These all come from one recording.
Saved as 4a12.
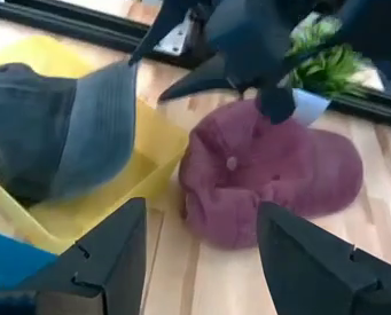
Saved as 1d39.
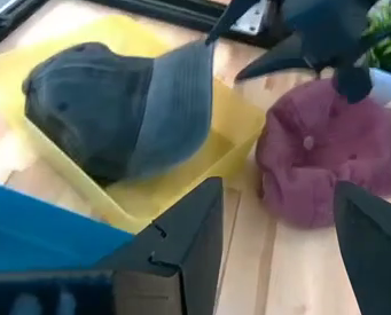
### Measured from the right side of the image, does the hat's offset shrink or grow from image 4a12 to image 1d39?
shrink

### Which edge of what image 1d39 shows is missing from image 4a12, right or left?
left

